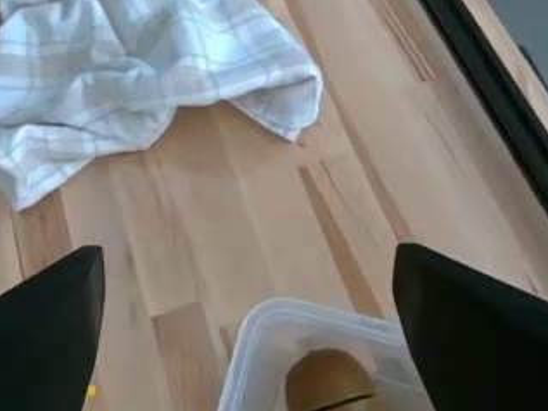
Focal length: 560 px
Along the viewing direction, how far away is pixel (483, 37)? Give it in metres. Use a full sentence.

Seen from the camera, pixel (483, 37) lies at a depth of 0.431 m.

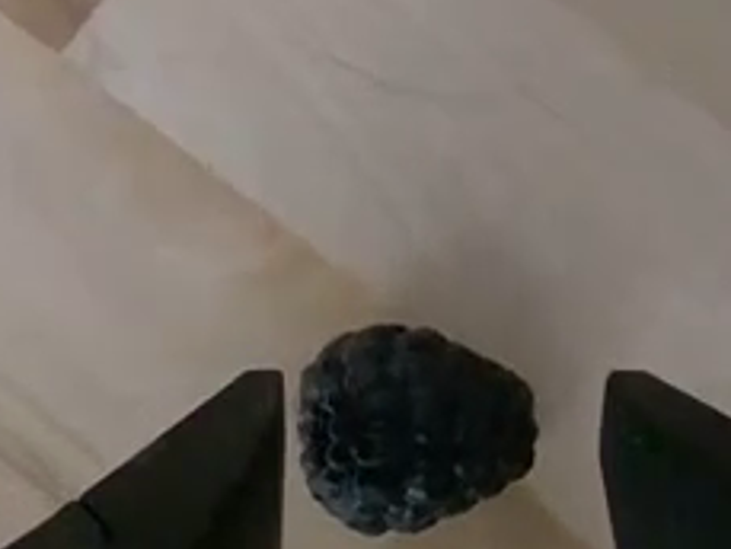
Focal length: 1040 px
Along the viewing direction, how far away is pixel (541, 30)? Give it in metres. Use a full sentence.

Seen from the camera, pixel (541, 30) lies at a depth of 0.129 m.

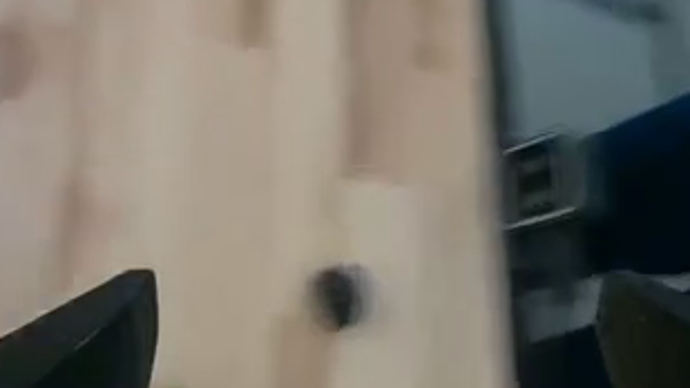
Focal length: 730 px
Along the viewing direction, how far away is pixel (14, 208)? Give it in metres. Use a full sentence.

Seen from the camera, pixel (14, 208) lies at a depth of 0.269 m.

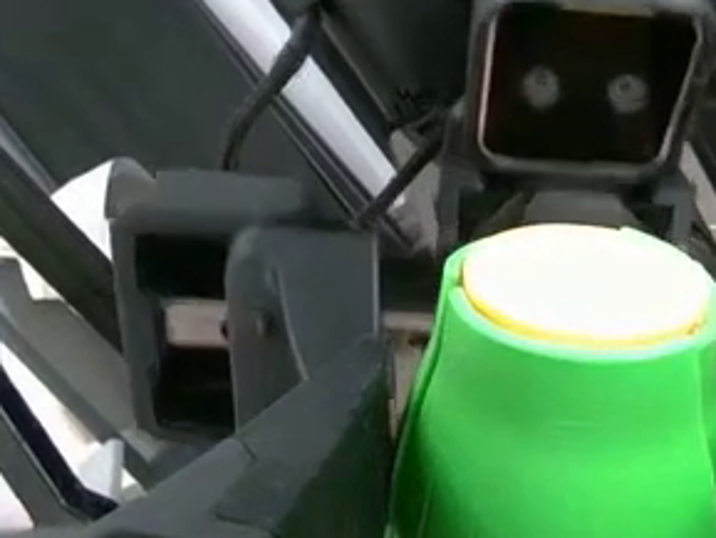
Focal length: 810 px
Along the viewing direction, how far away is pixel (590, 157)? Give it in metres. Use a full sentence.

Seen from the camera, pixel (590, 157) lies at a depth of 0.165 m.

